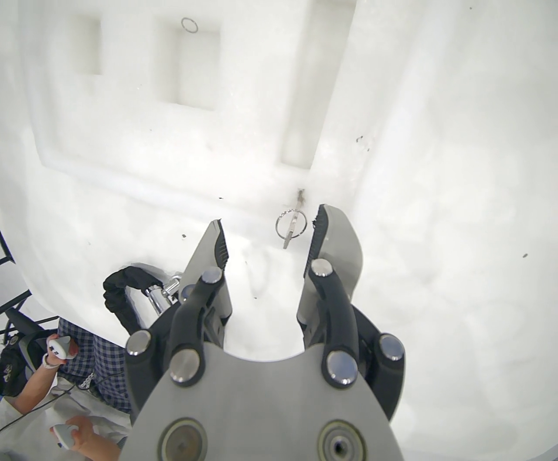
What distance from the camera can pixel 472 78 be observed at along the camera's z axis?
11.2 cm

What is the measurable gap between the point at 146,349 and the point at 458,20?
0.20 metres

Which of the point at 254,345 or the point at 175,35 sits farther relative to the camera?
the point at 254,345

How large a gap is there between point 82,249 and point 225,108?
319mm

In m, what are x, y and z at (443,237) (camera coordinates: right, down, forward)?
(0.139, 0.014, 0.157)

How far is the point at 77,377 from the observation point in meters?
0.63

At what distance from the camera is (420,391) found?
0.745 feet

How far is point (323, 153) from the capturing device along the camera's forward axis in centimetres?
12.8

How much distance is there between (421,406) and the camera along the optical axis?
236mm

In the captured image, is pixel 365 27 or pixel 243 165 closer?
pixel 365 27

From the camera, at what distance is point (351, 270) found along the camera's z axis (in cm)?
8.7

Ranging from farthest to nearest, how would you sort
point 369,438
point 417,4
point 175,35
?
point 175,35
point 417,4
point 369,438

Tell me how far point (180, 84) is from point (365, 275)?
213mm

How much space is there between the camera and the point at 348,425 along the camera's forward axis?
0.05m

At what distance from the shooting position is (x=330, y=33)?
0.11 m

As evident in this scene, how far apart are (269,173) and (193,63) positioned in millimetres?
86

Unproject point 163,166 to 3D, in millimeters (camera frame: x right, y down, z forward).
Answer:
(-84, -41, 161)
